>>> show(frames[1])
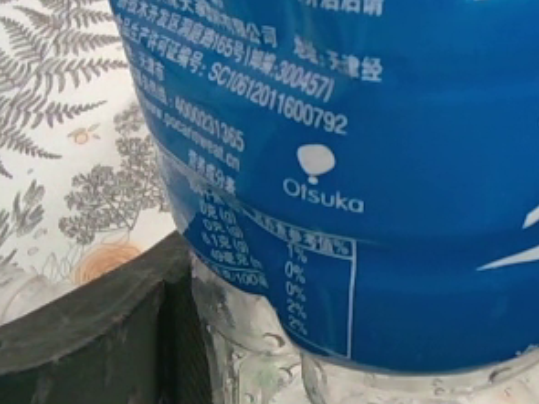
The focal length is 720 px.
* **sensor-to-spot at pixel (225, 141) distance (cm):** 6.9
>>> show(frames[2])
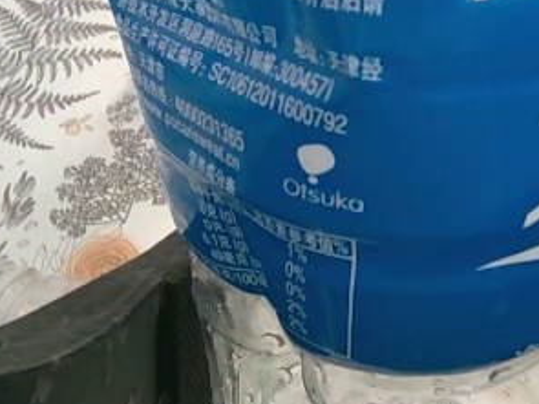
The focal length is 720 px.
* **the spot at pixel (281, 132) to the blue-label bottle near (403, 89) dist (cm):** 1.3
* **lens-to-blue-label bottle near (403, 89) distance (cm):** 5.7
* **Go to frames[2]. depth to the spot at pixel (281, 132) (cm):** 6.5
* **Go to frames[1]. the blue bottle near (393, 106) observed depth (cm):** 5.8
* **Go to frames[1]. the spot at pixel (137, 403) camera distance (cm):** 9.5
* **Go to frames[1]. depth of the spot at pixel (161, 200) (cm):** 43.1
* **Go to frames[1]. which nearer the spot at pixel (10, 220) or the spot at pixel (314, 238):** spot at pixel (314, 238)
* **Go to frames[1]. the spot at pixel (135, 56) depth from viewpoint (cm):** 7.6
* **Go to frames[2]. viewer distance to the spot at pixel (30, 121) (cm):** 44.1
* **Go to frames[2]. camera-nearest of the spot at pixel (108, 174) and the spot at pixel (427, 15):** spot at pixel (427, 15)
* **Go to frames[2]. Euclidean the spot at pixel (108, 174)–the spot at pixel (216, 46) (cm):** 37.3
